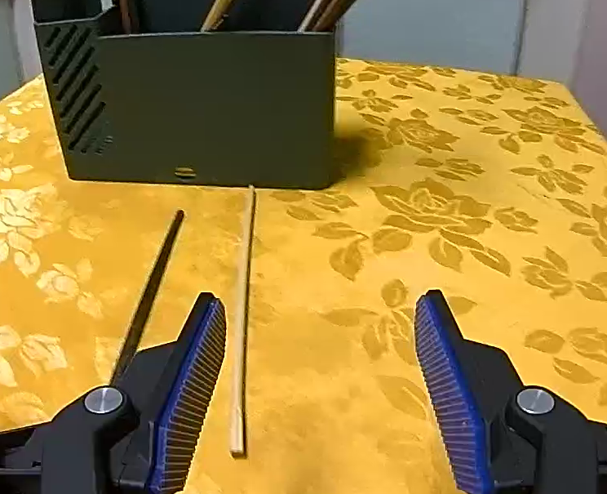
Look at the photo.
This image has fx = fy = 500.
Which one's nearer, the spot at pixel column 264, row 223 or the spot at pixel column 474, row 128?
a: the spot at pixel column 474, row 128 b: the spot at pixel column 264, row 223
b: the spot at pixel column 264, row 223
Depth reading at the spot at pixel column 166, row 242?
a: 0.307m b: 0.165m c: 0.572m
a: 0.307m
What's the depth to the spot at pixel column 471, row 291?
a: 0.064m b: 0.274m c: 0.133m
b: 0.274m
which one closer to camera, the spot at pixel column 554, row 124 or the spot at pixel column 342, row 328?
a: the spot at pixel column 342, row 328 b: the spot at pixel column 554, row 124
a: the spot at pixel column 342, row 328
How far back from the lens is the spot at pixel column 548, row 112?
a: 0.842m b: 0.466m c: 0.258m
b: 0.466m
